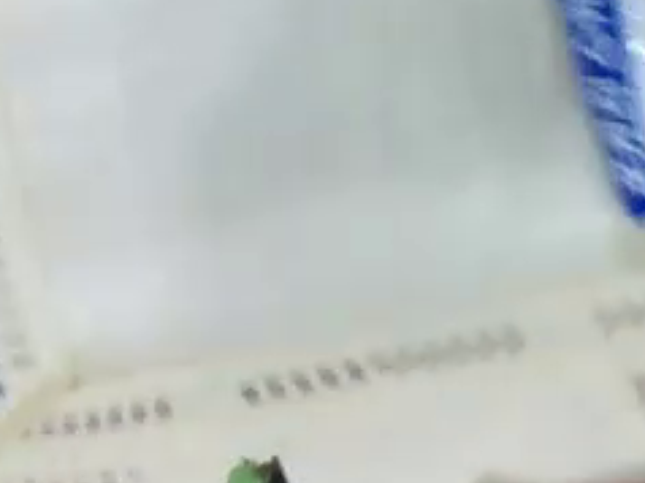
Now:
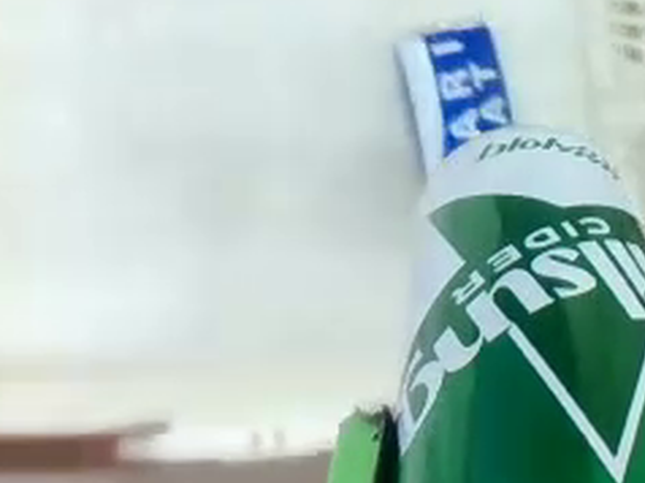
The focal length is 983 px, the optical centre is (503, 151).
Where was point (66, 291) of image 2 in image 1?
[141, 282]
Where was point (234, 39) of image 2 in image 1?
out of view
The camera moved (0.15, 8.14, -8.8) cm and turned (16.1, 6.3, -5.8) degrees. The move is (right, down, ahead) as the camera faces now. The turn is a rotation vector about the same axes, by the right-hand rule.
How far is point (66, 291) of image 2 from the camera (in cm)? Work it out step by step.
In image 1: (141, 282)
Lens distortion: too large to triangulate
Estimated depth ~ 45.9 cm
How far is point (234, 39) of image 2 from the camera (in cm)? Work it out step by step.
In image 1: out of view, so can't triangulate
Estimated depth ~ 49.8 cm
